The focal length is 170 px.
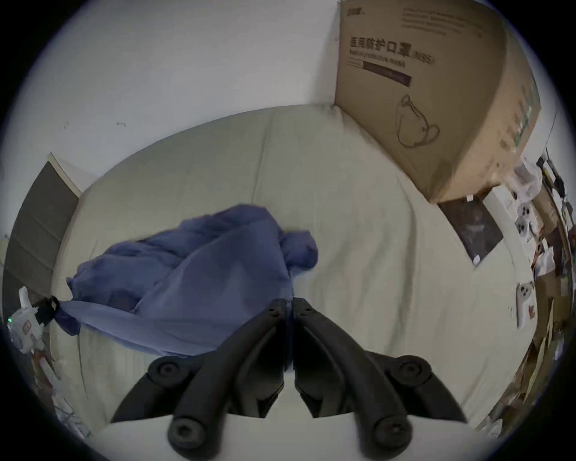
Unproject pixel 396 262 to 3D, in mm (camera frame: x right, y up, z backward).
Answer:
(168, -48, -227)

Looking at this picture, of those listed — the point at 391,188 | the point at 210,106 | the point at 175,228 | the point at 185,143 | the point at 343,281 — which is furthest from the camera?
the point at 210,106

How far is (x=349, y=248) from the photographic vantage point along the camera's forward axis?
24.4 cm

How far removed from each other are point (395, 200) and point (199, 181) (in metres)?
0.416

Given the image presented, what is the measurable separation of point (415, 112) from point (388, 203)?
0.771 feet

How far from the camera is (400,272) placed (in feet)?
0.716

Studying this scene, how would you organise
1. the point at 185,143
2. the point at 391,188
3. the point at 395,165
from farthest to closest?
the point at 185,143, the point at 395,165, the point at 391,188

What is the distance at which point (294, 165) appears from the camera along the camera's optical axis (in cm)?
34.6

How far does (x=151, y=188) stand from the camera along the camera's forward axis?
351 mm

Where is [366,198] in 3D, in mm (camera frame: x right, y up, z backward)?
(147, 61, -294)

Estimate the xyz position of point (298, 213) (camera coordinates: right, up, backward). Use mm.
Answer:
(18, 29, -281)

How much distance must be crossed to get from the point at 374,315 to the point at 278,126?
0.524m

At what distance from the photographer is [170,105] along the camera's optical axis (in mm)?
441

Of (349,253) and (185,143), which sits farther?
(185,143)

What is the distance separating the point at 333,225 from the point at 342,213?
0.101 ft

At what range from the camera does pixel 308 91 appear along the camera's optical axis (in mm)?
539

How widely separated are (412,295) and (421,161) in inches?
11.52

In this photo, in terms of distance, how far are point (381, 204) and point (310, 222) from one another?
0.469 ft

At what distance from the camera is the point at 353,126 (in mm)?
455

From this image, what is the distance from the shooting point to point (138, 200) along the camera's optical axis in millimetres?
334

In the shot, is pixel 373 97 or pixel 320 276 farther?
pixel 373 97

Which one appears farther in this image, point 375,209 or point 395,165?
point 395,165

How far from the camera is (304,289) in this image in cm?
21.7
